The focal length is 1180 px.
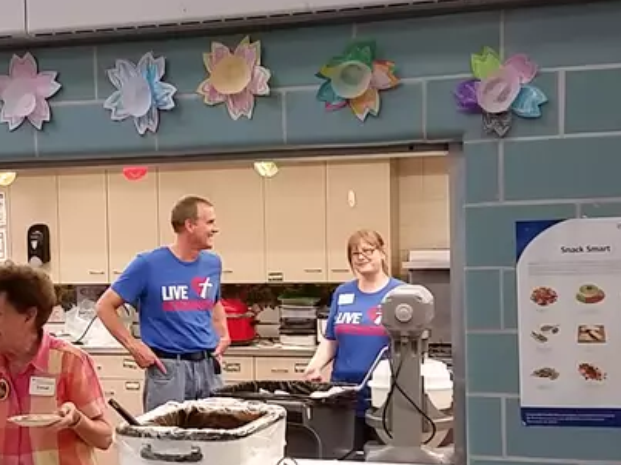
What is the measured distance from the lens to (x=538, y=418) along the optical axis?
2.53 meters

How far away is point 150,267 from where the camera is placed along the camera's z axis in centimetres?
563

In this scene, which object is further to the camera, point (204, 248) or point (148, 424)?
point (204, 248)

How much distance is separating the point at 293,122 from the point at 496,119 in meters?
0.43

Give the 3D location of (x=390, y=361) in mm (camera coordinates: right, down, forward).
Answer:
(257, 417, 3855)

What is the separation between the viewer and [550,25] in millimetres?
2502

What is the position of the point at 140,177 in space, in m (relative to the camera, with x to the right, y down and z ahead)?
(-1.07, -0.35, 7.41)

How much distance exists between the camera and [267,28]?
263 centimetres

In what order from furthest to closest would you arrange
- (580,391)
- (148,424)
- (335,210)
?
(335,210), (148,424), (580,391)

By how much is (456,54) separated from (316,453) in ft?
8.41

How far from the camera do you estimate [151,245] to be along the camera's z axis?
7.41 m

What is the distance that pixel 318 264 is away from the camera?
7.27m

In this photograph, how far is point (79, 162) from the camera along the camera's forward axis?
276cm

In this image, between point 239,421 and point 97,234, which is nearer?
point 239,421

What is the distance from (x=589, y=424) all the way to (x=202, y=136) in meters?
1.04

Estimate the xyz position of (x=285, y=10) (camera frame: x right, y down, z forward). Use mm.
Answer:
(-55, -474, 2550)

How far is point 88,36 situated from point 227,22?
34cm

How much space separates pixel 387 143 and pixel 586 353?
23.8 inches

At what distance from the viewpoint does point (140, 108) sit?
269 centimetres

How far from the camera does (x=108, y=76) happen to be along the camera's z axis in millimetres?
2718

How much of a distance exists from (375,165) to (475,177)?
468 cm

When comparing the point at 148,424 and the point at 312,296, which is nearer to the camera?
the point at 148,424

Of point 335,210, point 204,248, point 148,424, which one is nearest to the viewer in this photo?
point 148,424
